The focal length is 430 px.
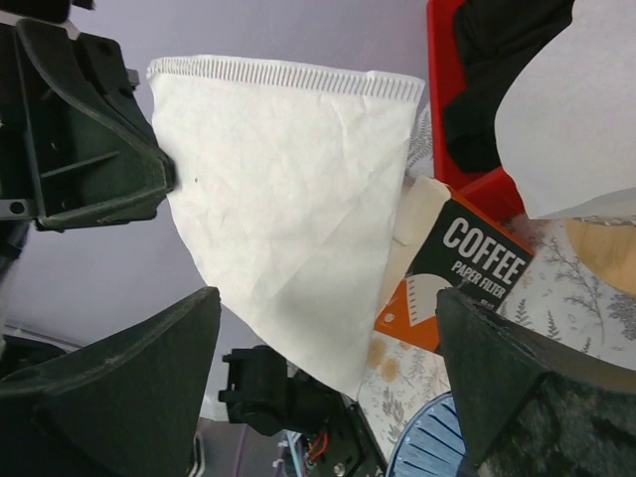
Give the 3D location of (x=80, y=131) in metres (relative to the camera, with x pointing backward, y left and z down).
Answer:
(-0.207, 0.113, -0.051)

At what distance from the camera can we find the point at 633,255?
0.200 m

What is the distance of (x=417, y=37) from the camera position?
703mm

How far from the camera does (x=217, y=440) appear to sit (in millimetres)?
768

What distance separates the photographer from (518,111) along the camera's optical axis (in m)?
0.200

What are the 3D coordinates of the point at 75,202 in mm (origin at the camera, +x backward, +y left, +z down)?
(-212, 118, -18)

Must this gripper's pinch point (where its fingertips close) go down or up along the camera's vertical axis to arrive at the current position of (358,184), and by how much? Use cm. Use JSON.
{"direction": "up", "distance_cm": 3.5}

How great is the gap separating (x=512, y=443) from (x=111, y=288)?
772 mm

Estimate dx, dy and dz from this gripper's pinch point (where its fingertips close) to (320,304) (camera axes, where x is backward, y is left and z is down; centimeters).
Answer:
(0.6, 0.3, 0.2)

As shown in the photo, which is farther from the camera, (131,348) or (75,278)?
(75,278)

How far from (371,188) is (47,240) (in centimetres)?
72.0

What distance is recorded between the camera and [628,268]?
199 mm

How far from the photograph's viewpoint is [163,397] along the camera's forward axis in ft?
0.326

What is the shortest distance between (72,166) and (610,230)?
0.266 meters

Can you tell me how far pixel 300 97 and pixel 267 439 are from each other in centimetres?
63.8

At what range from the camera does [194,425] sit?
123 mm

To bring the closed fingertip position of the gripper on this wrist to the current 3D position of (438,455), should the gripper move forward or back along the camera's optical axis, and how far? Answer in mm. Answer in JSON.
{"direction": "forward", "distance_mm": 55}

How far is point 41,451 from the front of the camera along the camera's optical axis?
60 mm

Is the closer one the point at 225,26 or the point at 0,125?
the point at 0,125

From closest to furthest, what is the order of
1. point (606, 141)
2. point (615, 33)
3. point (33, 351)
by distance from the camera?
point (615, 33)
point (606, 141)
point (33, 351)

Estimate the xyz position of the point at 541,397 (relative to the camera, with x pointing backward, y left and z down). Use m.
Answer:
(-0.074, -0.039, 0.028)

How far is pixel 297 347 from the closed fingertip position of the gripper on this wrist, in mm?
22

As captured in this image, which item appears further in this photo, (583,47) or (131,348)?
(583,47)

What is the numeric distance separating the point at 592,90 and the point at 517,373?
0.165 metres

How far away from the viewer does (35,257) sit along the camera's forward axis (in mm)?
693

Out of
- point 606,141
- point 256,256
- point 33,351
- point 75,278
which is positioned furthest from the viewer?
point 75,278
